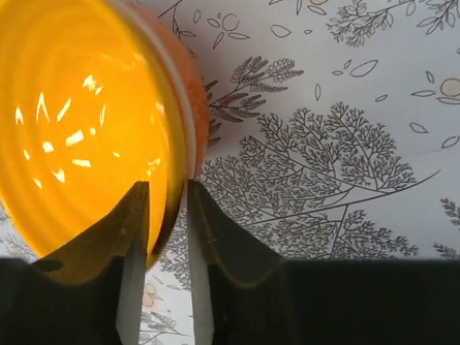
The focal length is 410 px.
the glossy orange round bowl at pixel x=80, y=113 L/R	left
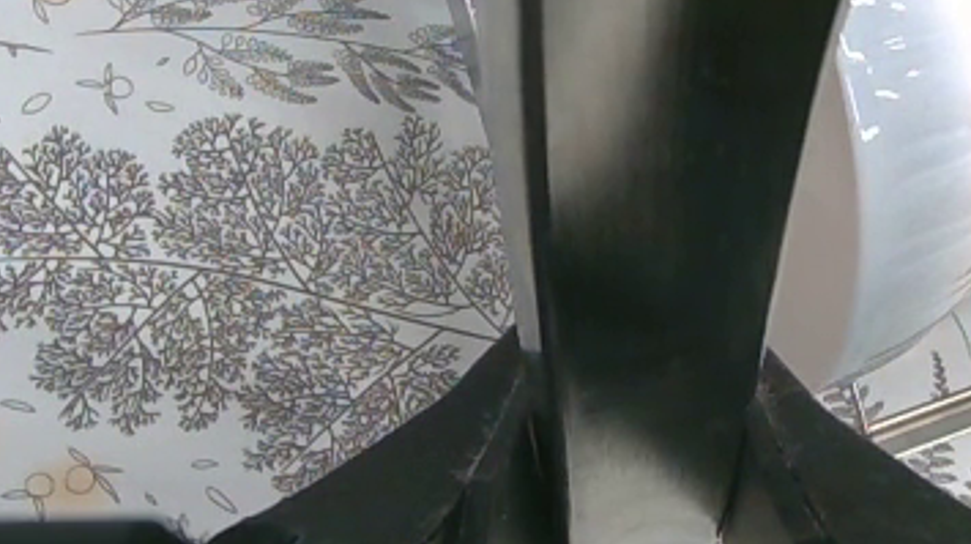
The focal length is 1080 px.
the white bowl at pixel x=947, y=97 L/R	right
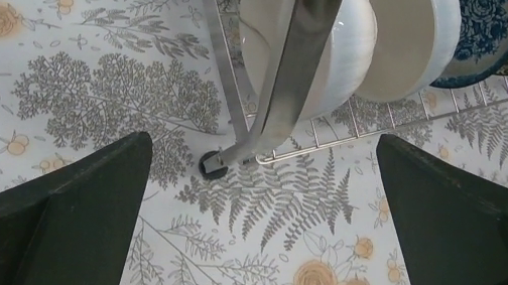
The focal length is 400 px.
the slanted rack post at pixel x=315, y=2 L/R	right
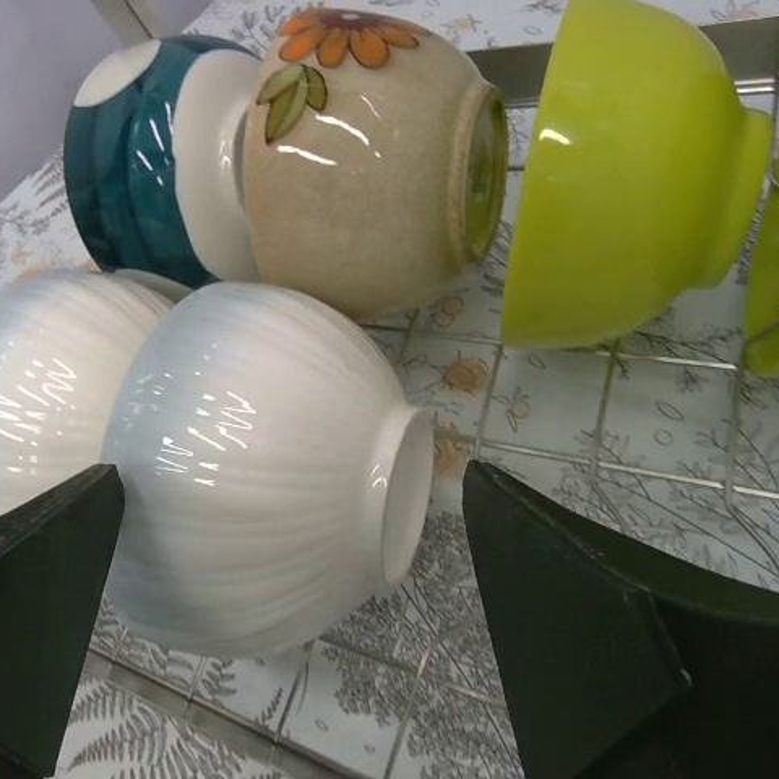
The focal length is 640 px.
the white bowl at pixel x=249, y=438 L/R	left
